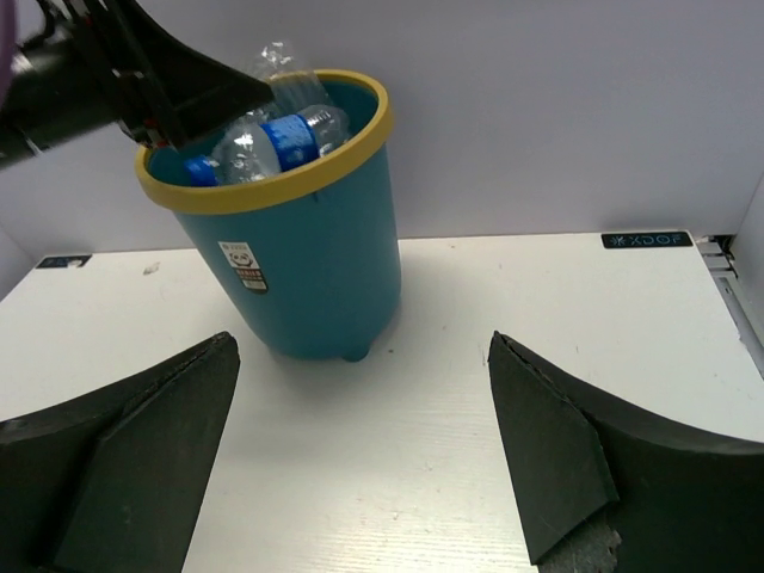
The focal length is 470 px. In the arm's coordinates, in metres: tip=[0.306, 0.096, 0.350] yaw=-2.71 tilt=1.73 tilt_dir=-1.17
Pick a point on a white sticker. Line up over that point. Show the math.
White sticker: pixel (245, 265)
Spot straight below the gripper: below the picture
Gap right in the picture ≈ -0.149 m
Gap up in the picture ≈ 0.241 m
Picture right, in the arm's axes = (cos(yaw), sin(yaw)) = (cos(-2.71), sin(-2.71)) = (-0.908, -0.418)
Picture up, in the arm's axes = (-sin(yaw), cos(yaw)) = (0.418, -0.908)
Move = gap right * picture right + gap up * picture up = -0.149 * (-0.908, -0.418) + 0.241 * (0.418, -0.908) = (0.236, -0.157) m
Target = tip + move = (0.306, 0.096) + (0.236, -0.157) = (0.542, -0.061) m
Length of the move = sqrt(0.236^2 + (-0.157)^2) = 0.283 m
Already lined up (within 0.02 m)? 0.283 >= 0.02, so no
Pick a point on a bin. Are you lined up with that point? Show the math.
Bin: pixel (316, 238)
Spot straight below the gripper: below the picture
Gap right in the picture ≈ -0.076 m
Gap up in the picture ≈ 0.245 m
Picture right, in the arm's axes = (cos(yaw), sin(yaw)) = (cos(-2.71), sin(-2.71)) = (-0.908, -0.418)
Picture up, in the arm's axes = (-sin(yaw), cos(yaw)) = (0.418, -0.908)
Move = gap right * picture right + gap up * picture up = -0.076 * (-0.908, -0.418) + 0.245 * (0.418, -0.908) = (0.171, -0.191) m
Target = tip + move = (0.306, 0.096) + (0.171, -0.191) = (0.477, -0.095) m
Length of the move = sqrt(0.171^2 + (-0.191)^2) = 0.256 m
Lined up (within 0.02 m)? 0.256 >= 0.02, so no
